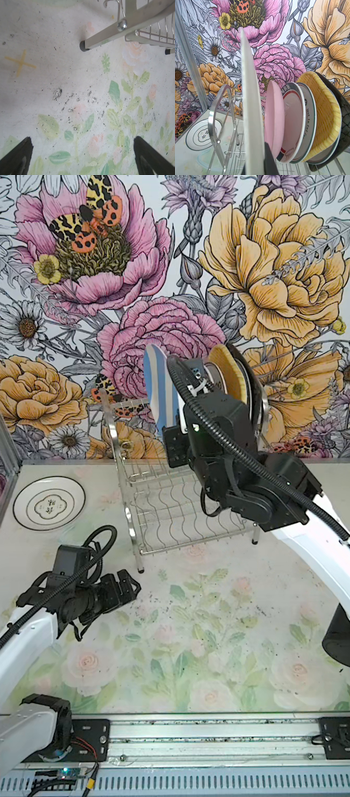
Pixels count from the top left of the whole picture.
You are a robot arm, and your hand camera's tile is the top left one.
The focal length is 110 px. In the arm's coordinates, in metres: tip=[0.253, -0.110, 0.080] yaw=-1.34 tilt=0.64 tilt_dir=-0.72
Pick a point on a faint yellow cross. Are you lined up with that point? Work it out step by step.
Faint yellow cross: at (20, 63)
Spot straight below the gripper: (58, 114)
Error right in the image ≈ -0.044 m
Error up in the image ≈ 0.069 m
Image right, in the arm's axes = (cos(yaw), sin(yaw)) = (cos(-1.34), sin(-1.34)) = (0.229, -0.973)
Image up, in the arm's axes = (-sin(yaw), cos(yaw)) = (0.973, 0.229)
Move = error right × image right + error up × image up = -0.044 × (0.229, -0.973) + 0.069 × (0.973, 0.229) = (0.057, 0.059) m
Target = tip + move = (0.253, -0.110) + (0.057, 0.059) = (0.310, -0.051) m
Distance to move = √(0.057² + 0.059²) = 0.082 m
Lined up (within 0.02 m)? 0.082 ≥ 0.02, so no
